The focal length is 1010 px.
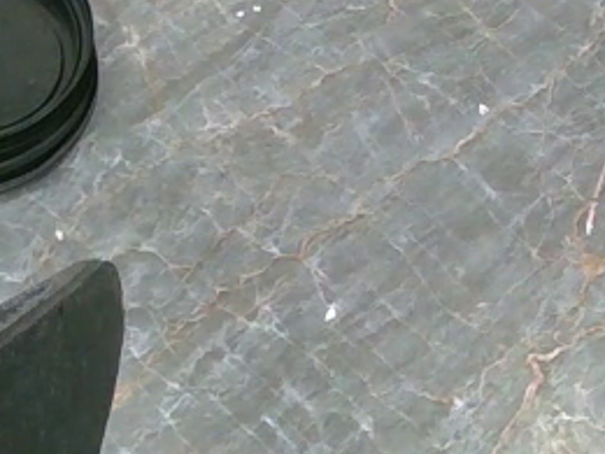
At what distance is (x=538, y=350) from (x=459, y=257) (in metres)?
0.05

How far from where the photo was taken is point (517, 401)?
38.2cm

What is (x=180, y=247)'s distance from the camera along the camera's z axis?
39.5 centimetres

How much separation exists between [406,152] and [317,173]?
0.122 feet

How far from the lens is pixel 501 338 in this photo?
15.30 inches

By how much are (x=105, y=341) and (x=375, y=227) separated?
259 millimetres

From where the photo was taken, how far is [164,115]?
40.9 cm

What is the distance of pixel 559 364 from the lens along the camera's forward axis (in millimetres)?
386

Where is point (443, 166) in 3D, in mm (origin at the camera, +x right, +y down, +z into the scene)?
(58, -25, 407)

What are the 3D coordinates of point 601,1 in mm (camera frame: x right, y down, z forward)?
(133, -100, 429)

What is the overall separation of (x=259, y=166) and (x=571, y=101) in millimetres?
134

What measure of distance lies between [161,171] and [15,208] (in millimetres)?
56

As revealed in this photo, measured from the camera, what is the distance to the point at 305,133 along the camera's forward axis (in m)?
0.41

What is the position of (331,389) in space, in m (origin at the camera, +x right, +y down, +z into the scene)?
(0.012, 0.060, 0.382)

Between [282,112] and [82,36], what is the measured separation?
0.08 m

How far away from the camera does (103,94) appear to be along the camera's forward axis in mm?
412

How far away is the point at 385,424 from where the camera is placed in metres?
0.38

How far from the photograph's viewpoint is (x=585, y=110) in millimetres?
415
